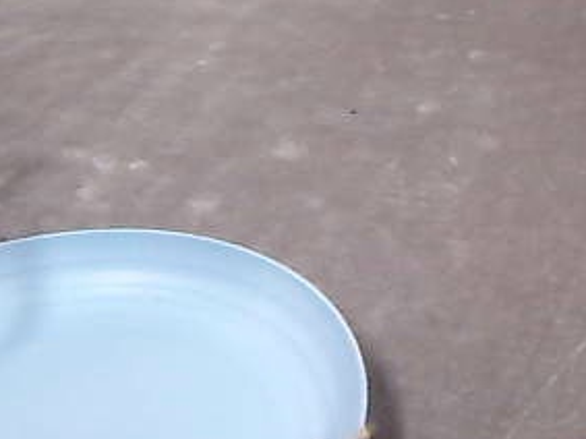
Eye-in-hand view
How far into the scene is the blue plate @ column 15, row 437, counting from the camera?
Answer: Roughly 31 centimeters.
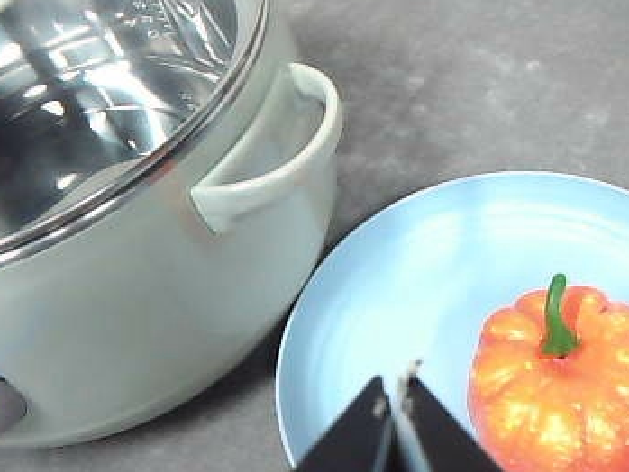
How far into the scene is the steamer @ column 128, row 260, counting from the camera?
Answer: Roughly 29 centimeters.
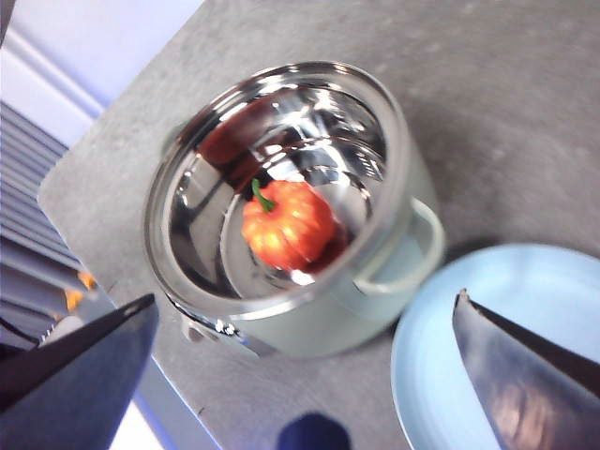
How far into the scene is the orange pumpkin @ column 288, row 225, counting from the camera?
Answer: Roughly 35 centimeters.
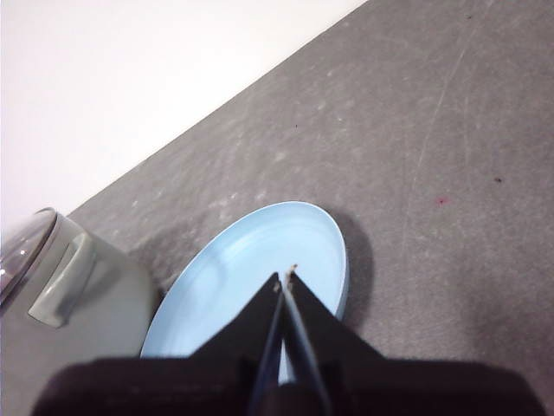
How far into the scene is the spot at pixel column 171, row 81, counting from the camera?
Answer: Roughly 78 centimeters.
